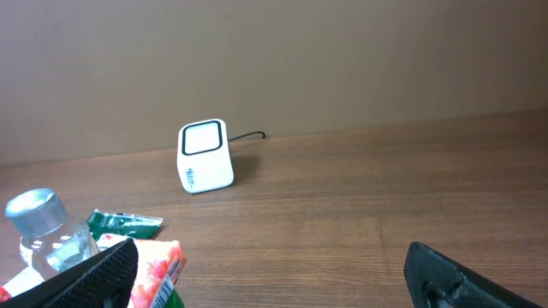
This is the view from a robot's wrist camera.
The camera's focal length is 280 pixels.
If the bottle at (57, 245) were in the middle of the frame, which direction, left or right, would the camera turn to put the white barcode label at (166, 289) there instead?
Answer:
Right.
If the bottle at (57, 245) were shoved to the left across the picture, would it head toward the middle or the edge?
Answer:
The edge.
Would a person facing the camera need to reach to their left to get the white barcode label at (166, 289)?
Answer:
No.
